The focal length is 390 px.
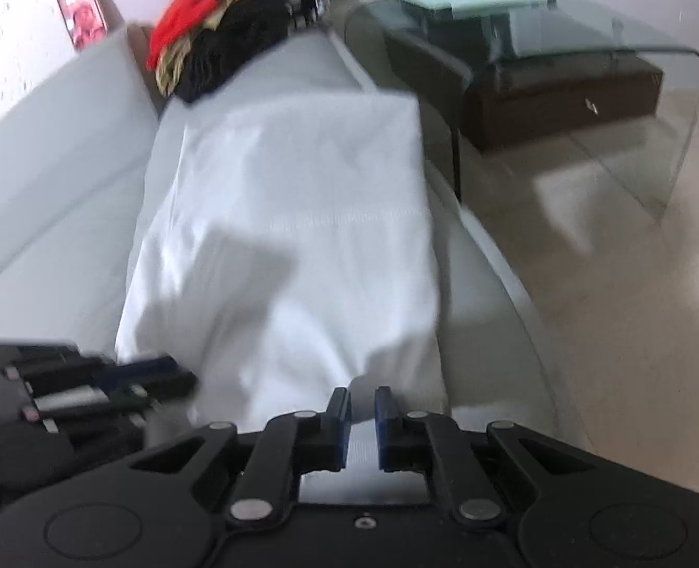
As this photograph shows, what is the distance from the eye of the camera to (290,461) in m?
0.07

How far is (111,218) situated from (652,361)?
1003 mm

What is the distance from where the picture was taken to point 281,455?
2.92 inches

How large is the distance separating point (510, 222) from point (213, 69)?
68.3 cm

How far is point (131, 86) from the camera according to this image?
524 millimetres

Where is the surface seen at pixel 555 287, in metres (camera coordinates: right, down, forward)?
(0.403, 0.004, 0.691)

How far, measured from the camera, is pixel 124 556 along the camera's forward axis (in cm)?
3.8

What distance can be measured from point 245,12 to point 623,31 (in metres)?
0.95

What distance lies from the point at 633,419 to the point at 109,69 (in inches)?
42.65

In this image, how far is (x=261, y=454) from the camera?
0.07 meters

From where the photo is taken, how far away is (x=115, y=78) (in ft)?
1.68

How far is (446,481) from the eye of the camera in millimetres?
63

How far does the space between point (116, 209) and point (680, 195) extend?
130.5 centimetres

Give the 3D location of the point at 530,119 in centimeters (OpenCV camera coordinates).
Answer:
(23.4, -22.1, 44.1)

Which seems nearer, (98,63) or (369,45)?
(98,63)

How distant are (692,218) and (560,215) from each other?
391 millimetres

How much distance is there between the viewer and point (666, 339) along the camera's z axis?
21.72 inches

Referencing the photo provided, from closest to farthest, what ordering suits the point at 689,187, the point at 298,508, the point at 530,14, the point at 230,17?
the point at 298,508, the point at 230,17, the point at 530,14, the point at 689,187

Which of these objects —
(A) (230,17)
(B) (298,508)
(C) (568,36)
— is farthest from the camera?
(C) (568,36)

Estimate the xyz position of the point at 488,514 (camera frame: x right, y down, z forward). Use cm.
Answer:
(2.2, 3.7, 5.1)

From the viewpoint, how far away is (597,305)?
0.64 meters

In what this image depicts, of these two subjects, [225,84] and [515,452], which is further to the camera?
[225,84]

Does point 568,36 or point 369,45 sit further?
point 369,45
